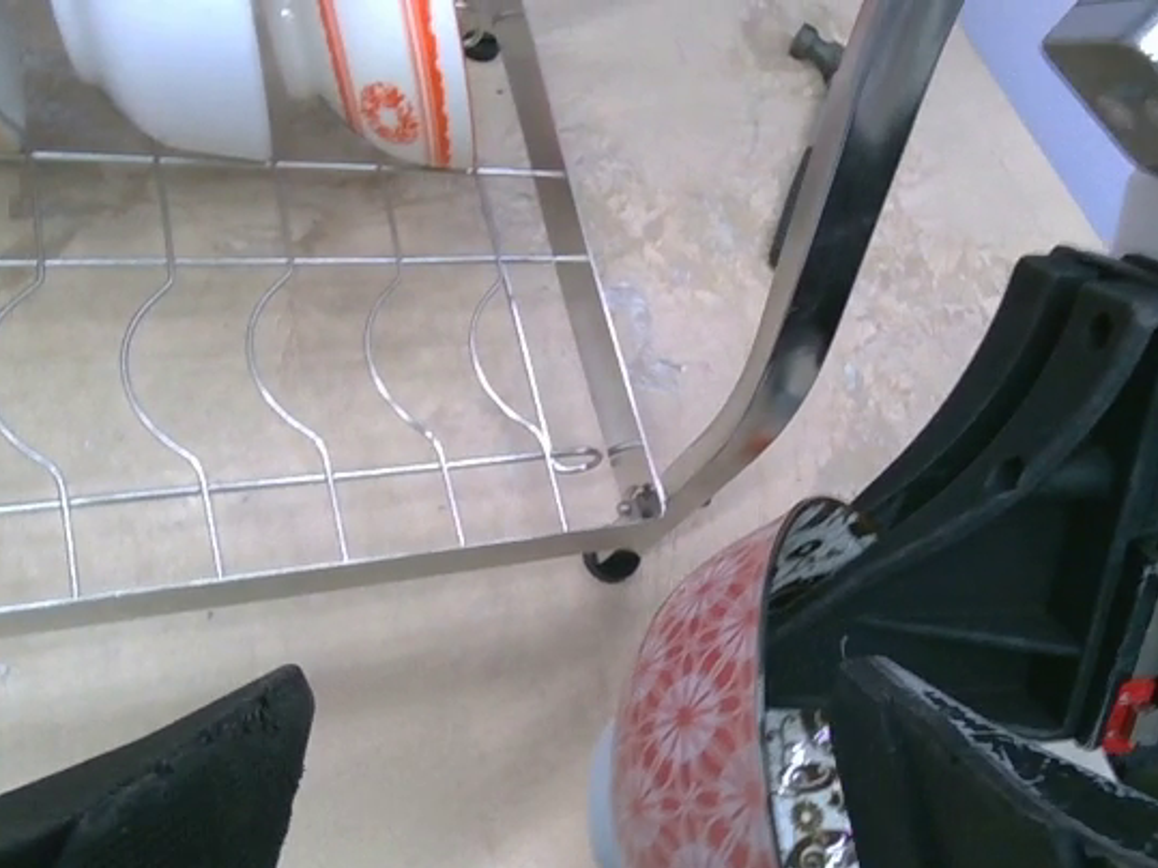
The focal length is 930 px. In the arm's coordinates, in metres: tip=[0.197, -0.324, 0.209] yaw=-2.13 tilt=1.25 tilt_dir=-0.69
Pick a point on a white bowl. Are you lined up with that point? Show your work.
White bowl: at (168, 54)
Spot straight below the gripper: (405, 801)
Gap right in the image ≈ -0.102 m
Gap up in the image ≈ 0.193 m
Image right, in the arm's axes = (cos(yaw), sin(yaw)) = (cos(-2.13), sin(-2.13)) = (-0.531, -0.848)
Image up, in the arm's axes = (-sin(yaw), cos(yaw)) = (0.848, -0.531)
Move = gap right · image right + gap up · image up = -0.102 · (-0.531, -0.848) + 0.193 · (0.848, -0.531) = (0.218, -0.016) m
New position = tip + move = (0.197, -0.324) + (0.218, -0.016) = (0.415, -0.340) m
Distance to move = √(0.218² + (-0.016)²) = 0.219 m
Lined up (within 0.02 m)? 0.219 ≥ 0.02, so no
